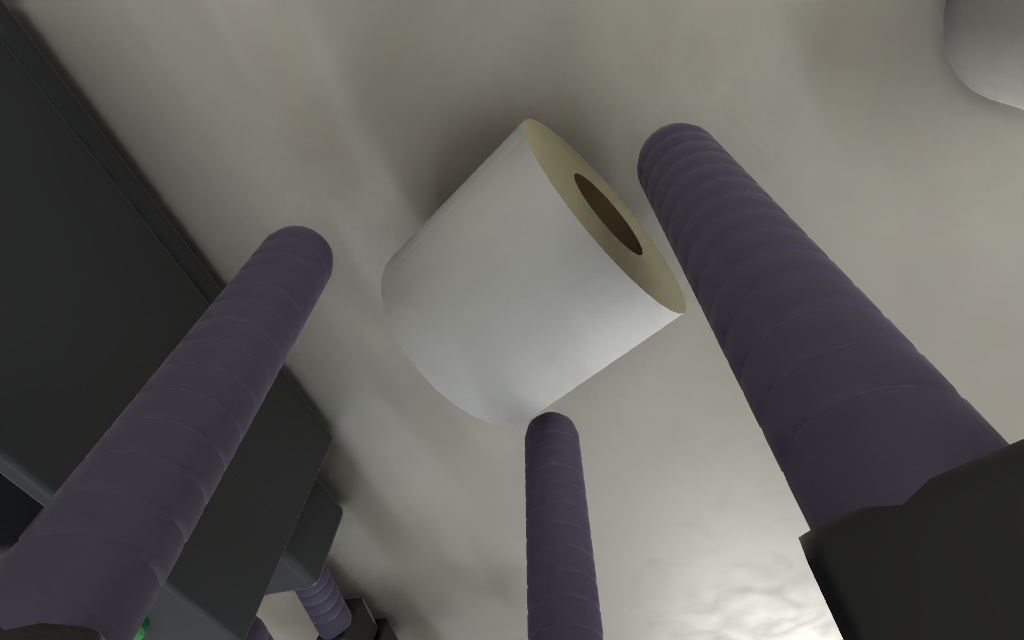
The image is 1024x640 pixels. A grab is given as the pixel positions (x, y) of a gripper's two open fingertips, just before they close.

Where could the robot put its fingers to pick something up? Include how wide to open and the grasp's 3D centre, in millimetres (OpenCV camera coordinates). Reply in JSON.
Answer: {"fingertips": [[359, 234], [706, 281]], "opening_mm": 89, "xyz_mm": [6, -16, 133]}

